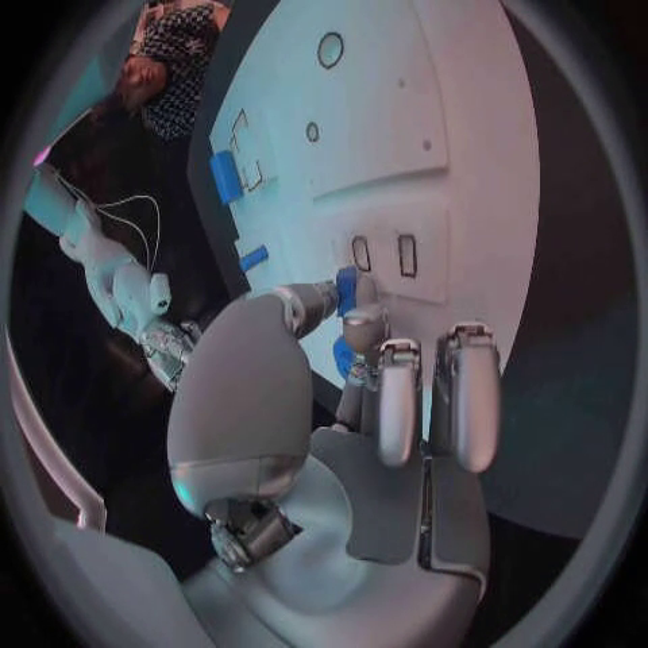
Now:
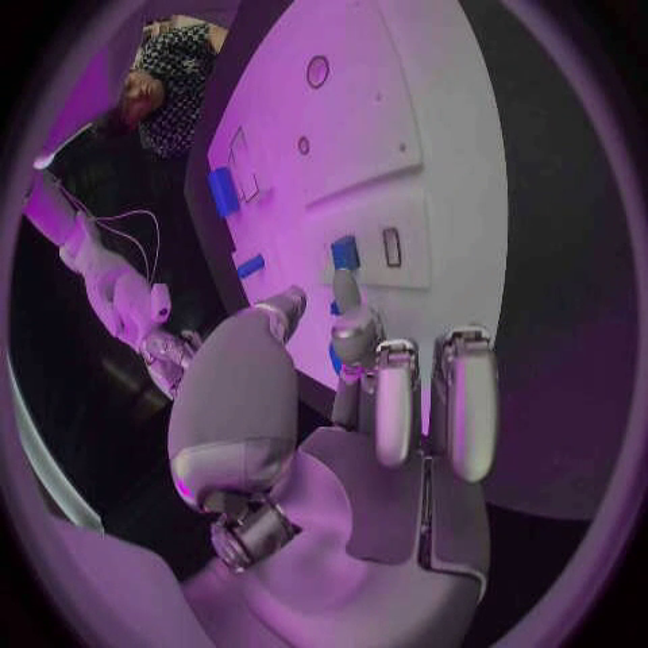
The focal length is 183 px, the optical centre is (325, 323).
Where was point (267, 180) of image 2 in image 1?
[272, 167]
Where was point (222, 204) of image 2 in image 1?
[224, 190]
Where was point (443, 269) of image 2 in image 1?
[462, 283]
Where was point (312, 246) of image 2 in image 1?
[319, 242]
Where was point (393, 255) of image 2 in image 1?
[408, 264]
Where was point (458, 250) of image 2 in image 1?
[480, 266]
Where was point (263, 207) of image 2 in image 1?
[268, 196]
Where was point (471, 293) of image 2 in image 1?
[489, 312]
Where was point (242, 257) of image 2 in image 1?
[245, 247]
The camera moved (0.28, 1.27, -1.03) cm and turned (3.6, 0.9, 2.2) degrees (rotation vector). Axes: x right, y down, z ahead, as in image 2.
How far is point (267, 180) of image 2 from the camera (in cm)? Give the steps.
In image 1: (272, 167)
Lens distortion: too large to triangulate
Depth by eye ≈ 16.9 cm
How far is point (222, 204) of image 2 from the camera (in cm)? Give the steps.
In image 1: (224, 190)
Lens distortion: too large to triangulate
Depth by eye ≈ 21.7 cm
